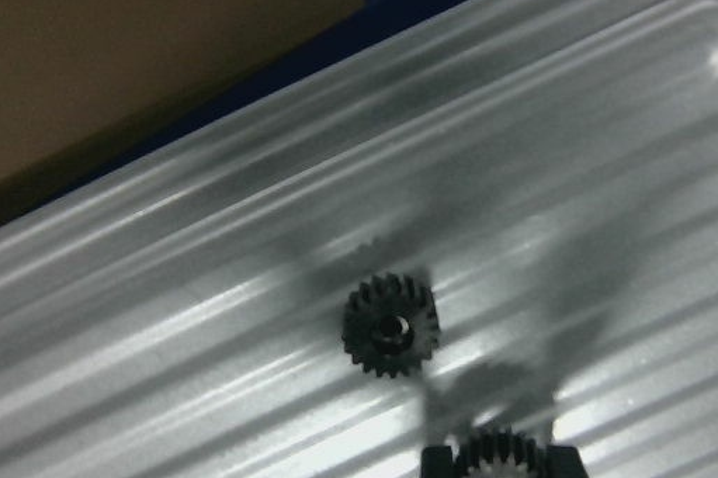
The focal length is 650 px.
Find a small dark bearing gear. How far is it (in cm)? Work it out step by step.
Pixel: (389, 329)
Endpoints: (391, 274), (391, 376)
Apparent size = 376 − 274 = 102 px
Actual size ≈ 2.2 cm
Depth = focal length × actual size ÷ apparent size = 650 × 2.2 ÷ 102 = 14.0 cm
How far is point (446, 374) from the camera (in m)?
0.157
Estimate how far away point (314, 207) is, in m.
0.145
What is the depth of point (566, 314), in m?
0.155
